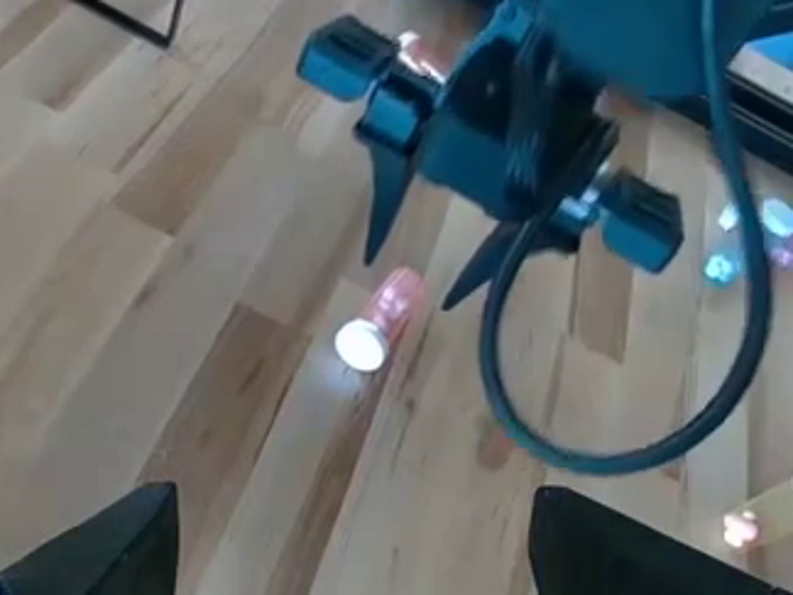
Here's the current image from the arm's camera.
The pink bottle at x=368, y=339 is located 12 in from the end effector's fingertips.
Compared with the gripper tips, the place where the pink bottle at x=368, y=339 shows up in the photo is higher.
